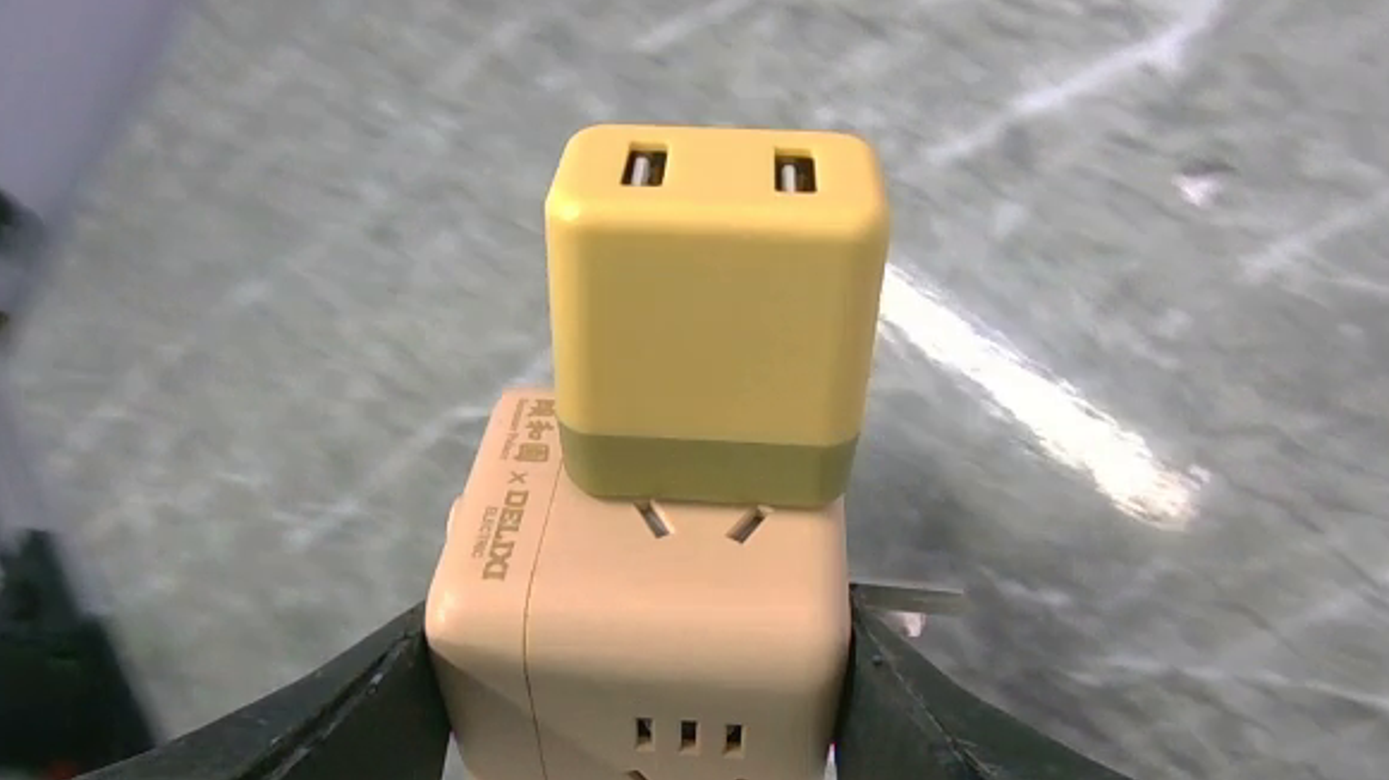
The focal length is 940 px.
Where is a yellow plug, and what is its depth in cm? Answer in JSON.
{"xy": [716, 254], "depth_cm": 10.6}
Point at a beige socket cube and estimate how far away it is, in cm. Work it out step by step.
Position in the image: (641, 656)
Endpoints: (433, 584), (845, 668)
Span in pixels = sqrt((845 - 433)**2 + (668 - 584)**2) = 420 px
True span ~ 5.6 cm
Depth = focal length * true span / span in pixels = 940 * 5.6 / 420 = 12.5 cm
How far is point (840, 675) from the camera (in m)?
0.13
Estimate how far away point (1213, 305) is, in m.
0.23
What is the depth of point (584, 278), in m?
0.11
